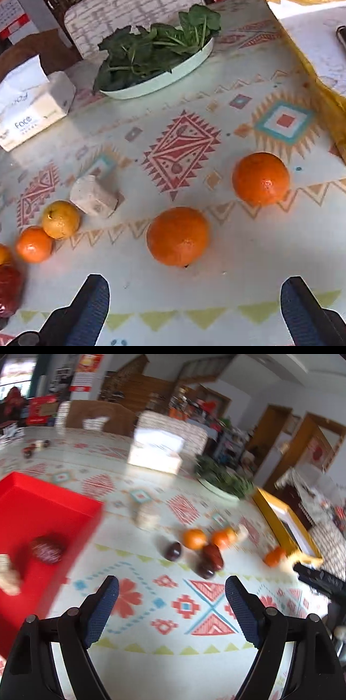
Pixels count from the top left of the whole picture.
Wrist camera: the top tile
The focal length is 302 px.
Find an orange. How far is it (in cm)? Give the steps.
Location: (178, 235)
Opposite edges: (152, 255), (205, 217)
Size in the image = √((205 − 152)² + (255 − 217)²) = 65 px
Physical size ≈ 3.8 cm
Depth = focal length × physical size ÷ size in the image = 302 × 3.8 ÷ 65 = 17.7 cm
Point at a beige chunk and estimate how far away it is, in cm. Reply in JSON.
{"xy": [93, 197], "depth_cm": 22.5}
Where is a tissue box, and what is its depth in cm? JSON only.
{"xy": [32, 111], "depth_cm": 40.4}
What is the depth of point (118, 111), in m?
0.36
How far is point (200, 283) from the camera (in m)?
0.18
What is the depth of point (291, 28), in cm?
32.6
